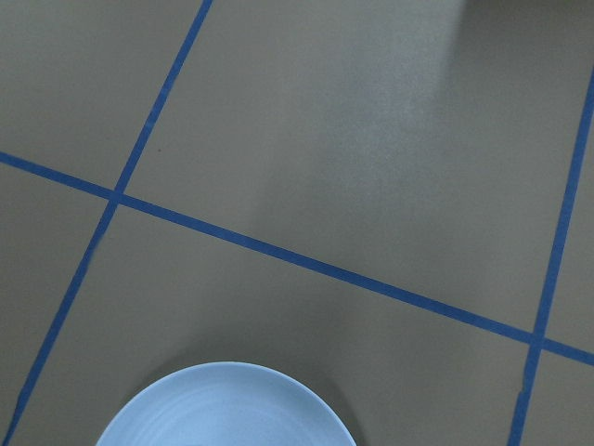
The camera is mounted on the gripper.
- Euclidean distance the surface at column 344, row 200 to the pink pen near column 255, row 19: pink pen not found
